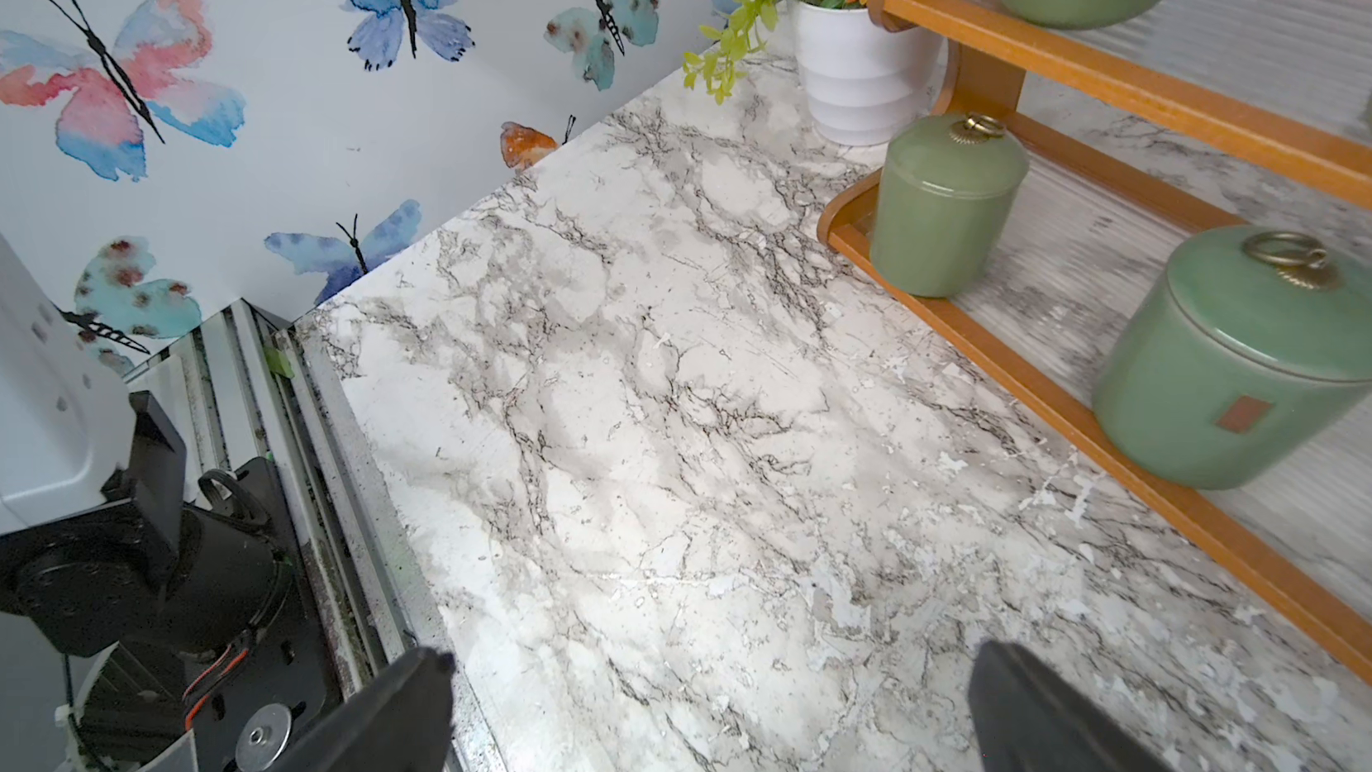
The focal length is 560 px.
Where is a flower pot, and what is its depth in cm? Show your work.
Location: (868, 67)
Edge pixels: (799, 71), (927, 84)
Size in pixels = √((927 − 799)² + (84 − 71)²) = 129 px
Actual size ≈ 10.0 cm
Depth = focal length × actual size ÷ size in pixels = 560 × 10.0 ÷ 129 = 43.4 cm
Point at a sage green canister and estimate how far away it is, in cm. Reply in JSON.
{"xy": [1264, 335], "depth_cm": 20.9}
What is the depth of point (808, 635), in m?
0.28
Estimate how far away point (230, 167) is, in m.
0.48
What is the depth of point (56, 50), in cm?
38.5
